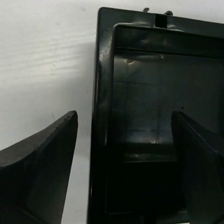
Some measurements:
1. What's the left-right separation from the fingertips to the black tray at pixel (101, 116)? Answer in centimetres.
Left 1.1 cm
